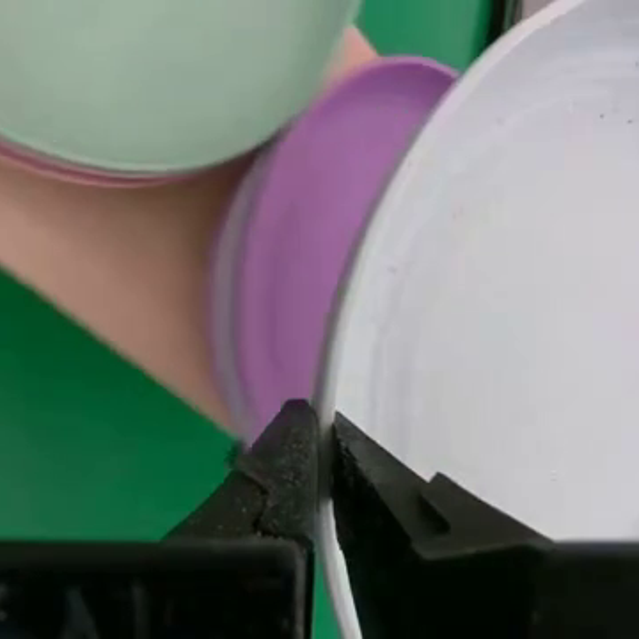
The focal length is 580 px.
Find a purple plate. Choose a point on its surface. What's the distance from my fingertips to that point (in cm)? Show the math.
Where the fingertips would meet: pixel (308, 421), depth ≈ 10.9 cm
Purple plate: pixel (288, 267), depth ≈ 22.2 cm
Ahead = object depth - fingertip depth = 22.2 - 10.9 = 11.3 cm
Right of the fingertips ≈ 0.3 cm
Down from the fingertips ≈ -4.0 cm
Distance = √(ahead² + right² + down²) = √(11.3² + 0.3² + (-4.0)²) = 12.0 cm
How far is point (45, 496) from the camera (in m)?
0.35
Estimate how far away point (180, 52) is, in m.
0.21
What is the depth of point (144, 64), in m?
0.20
